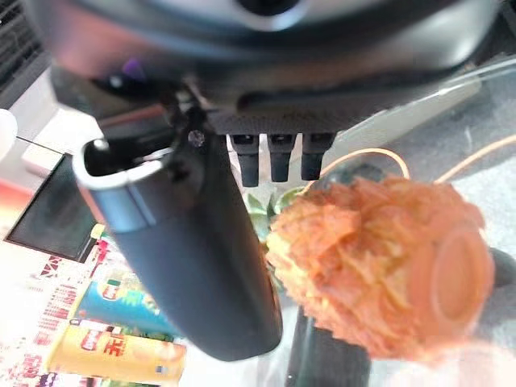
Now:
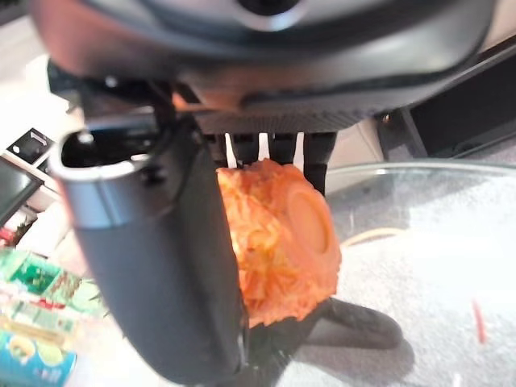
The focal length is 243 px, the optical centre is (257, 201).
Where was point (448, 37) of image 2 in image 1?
on the gripper
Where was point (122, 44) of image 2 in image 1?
on the gripper
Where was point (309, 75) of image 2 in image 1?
on the gripper
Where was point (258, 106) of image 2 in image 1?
on the gripper
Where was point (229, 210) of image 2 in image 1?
hidden
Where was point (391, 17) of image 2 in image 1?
on the gripper
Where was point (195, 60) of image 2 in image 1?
on the gripper
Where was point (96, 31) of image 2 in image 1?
on the gripper
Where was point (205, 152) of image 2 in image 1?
on the gripper
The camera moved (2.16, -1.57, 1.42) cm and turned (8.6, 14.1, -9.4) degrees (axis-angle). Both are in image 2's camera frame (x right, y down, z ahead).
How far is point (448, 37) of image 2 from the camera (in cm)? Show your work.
In image 1: it moves with the camera, so can't triangulate
Estimated depth ≈ 4.8 cm
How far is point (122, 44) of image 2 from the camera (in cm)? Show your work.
In image 1: it moves with the camera, so can't triangulate
Estimated depth ≈ 4.6 cm
